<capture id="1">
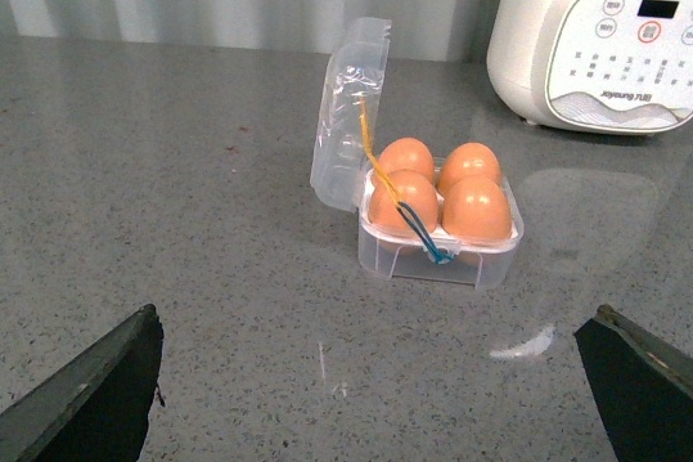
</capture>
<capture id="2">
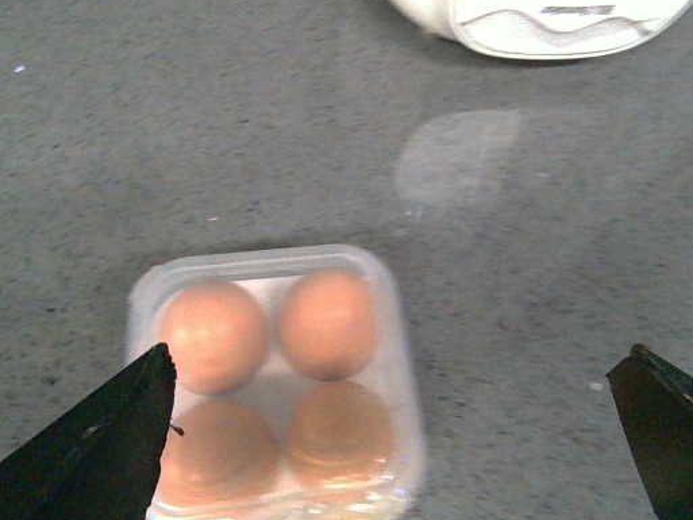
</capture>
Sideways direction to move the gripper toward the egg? left
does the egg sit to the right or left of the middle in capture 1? right
